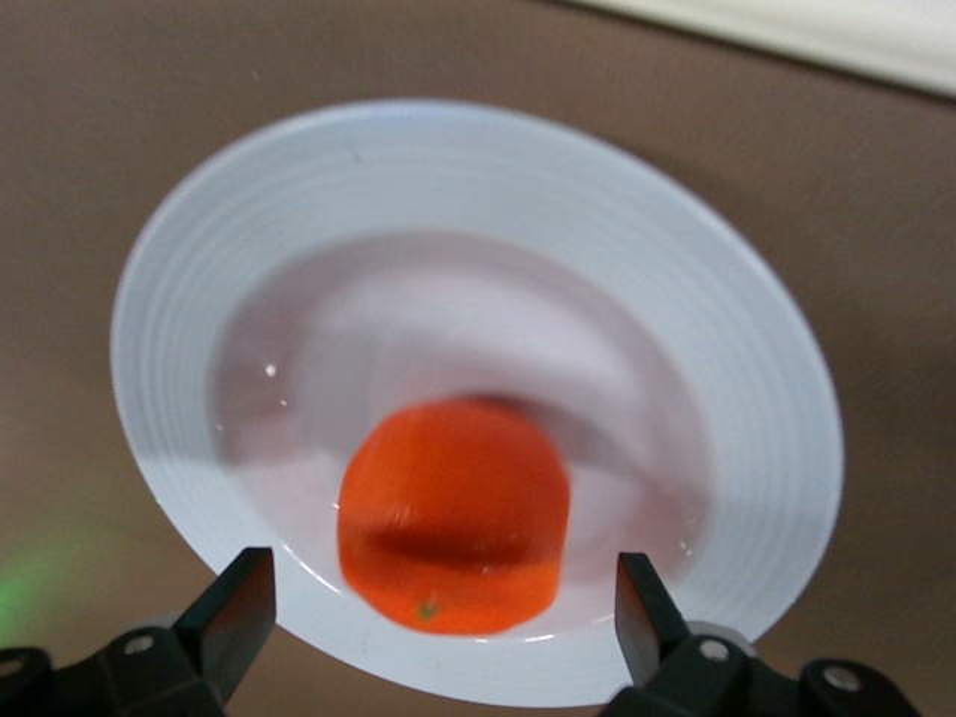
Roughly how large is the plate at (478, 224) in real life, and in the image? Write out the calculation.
True span ≈ 20.7 cm
Opposite edges: (127, 264), (826, 544)
Span in pixels = √((826 - 127)² + (544 - 264)²) = 753 px
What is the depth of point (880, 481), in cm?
17.6
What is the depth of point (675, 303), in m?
0.139
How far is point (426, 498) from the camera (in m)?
0.152
